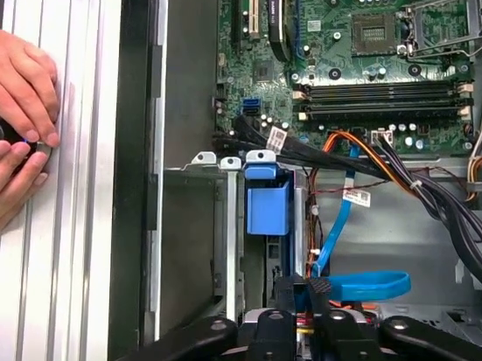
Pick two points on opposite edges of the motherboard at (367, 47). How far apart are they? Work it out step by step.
Real span ≈ 25.1 cm
Endpoints: (218, 42), (477, 52)
Apparent span = √((477 - 218)² + (52 - 42)²) = 259 px
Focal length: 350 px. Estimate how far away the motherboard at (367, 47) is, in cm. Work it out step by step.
Distance = focal length · real span / apparent span = 350 · 25.1 / 259 = 33.9 cm
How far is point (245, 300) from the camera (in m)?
0.20
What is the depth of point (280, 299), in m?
0.14
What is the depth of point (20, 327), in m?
0.40
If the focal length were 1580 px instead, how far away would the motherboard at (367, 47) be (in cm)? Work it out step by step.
Distance = focal length · real span / apparent span = 1580 · 25.1 / 259 = 153.1 cm
